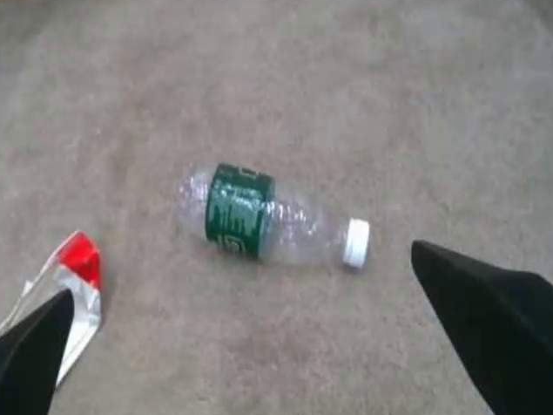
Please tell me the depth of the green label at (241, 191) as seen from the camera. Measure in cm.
It's roughly 37.7 cm from the lens.
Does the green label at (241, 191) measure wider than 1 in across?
yes
